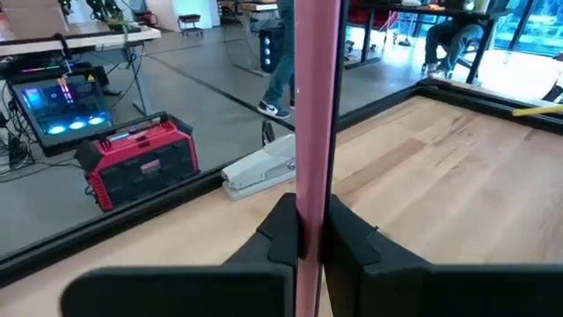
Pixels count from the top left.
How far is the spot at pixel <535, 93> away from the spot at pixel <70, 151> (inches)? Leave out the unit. 164.2
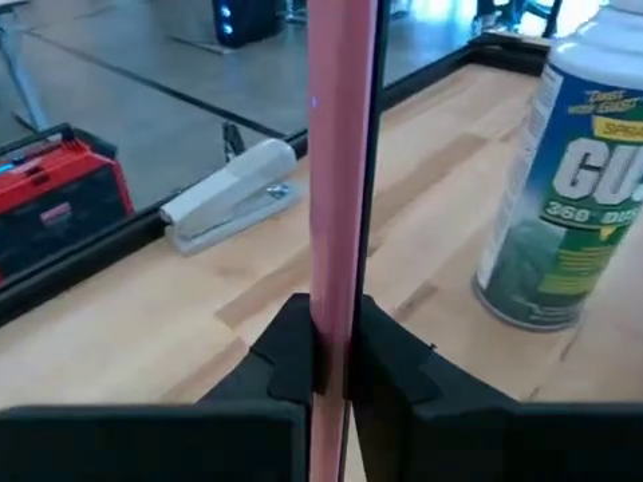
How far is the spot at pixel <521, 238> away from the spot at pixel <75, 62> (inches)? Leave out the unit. 154.6
